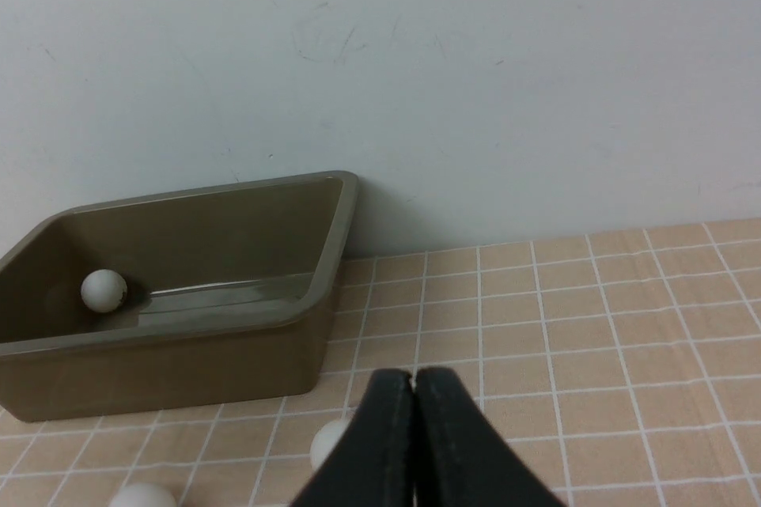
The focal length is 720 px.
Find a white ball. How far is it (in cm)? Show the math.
Pixel: (105, 288)
Endpoints: (88, 306), (119, 275)
Size in the image = sqrt((119 - 88)**2 + (306 - 275)**2) = 44 px
True size ~ 3.8 cm
Depth = focal length * true size / size in the image = 720 * 3.8 / 44 = 62.2 cm
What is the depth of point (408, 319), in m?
0.58
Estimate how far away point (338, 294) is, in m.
0.63
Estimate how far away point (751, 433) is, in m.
0.42
